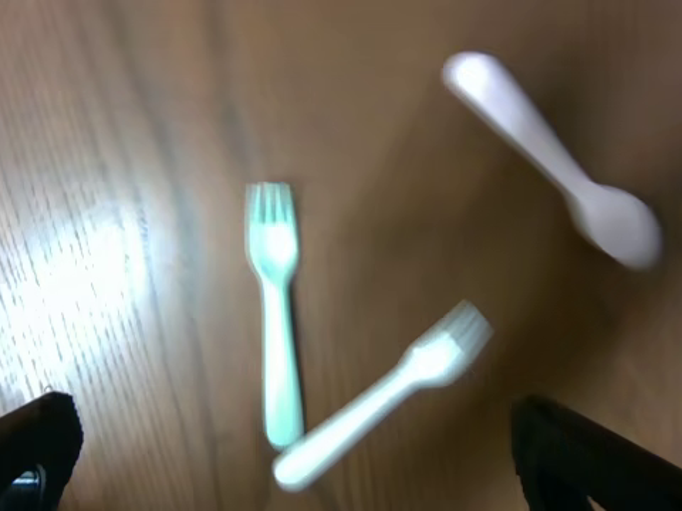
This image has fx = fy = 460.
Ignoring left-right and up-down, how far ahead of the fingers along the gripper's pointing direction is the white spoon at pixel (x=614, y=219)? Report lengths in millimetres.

180 mm.

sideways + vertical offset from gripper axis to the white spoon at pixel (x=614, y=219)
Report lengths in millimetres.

Right 192 mm, down 26 mm.

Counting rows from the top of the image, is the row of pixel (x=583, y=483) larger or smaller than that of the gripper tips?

Larger.

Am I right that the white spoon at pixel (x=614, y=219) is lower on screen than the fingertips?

No.

